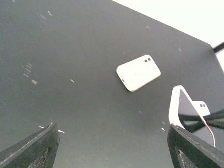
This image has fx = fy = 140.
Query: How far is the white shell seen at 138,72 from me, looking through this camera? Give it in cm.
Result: 39.7 cm
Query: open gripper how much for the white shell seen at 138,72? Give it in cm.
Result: 8.1 cm
